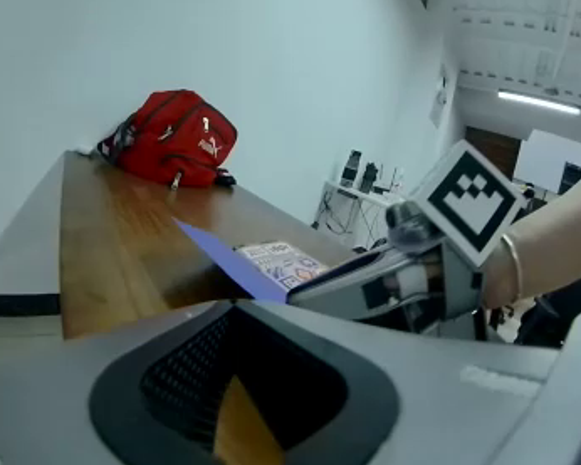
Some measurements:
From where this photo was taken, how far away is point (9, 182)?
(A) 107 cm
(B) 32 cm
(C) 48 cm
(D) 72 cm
C
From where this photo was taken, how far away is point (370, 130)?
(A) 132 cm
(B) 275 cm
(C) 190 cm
C
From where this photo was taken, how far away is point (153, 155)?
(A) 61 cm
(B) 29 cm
A
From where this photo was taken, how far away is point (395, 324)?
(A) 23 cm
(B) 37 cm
A
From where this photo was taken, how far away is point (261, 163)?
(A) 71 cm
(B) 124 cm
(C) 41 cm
B
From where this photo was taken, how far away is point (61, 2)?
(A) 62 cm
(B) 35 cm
B
